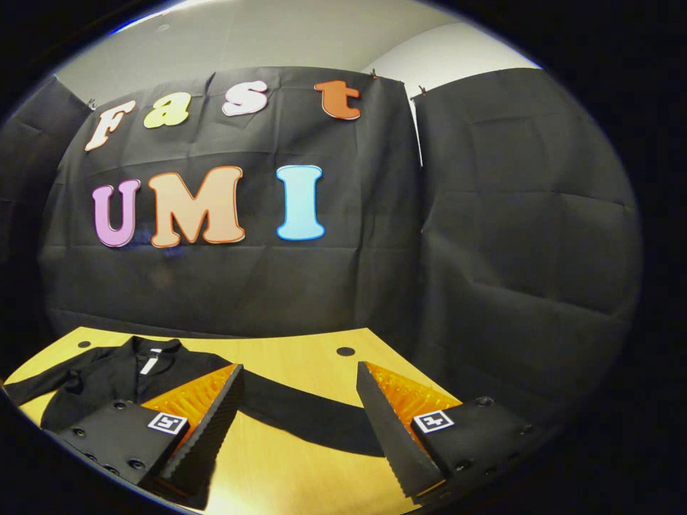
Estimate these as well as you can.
How much more depth does pixel (432, 339) have than pixel (235, 167)? A rough figure will do.

14 cm.

How far into the scene is pixel (188, 318), counting from the camera? A rough figure will do.

67 cm.

how far away is pixel (130, 221) from the camera in this shot
A rough figure will do.

60 cm.

Compute the depth of pixel (481, 362) in camera coordinates. A rough figure will do.

64 cm.

